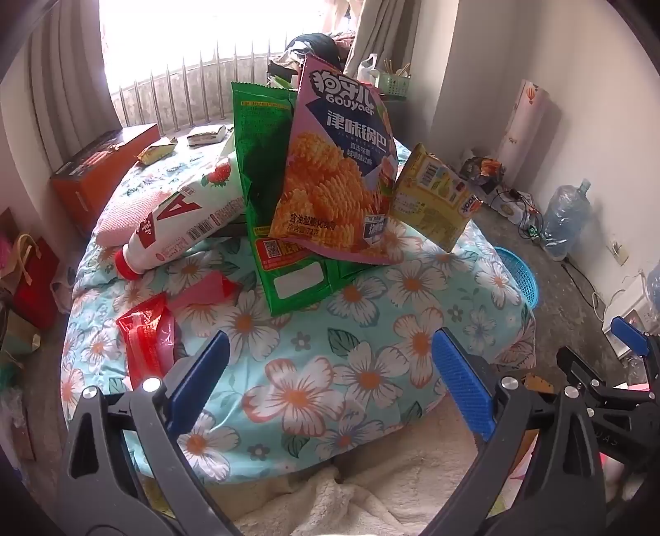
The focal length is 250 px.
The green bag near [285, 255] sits 225 mm from the camera.
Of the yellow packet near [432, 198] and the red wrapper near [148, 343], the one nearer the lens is the red wrapper.
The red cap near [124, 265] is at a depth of 213 mm.
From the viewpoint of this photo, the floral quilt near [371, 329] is 227 mm away.
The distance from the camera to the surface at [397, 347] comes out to 216 mm.
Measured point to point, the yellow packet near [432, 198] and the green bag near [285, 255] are 170 mm apart.
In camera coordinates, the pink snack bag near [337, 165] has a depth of 218 mm.
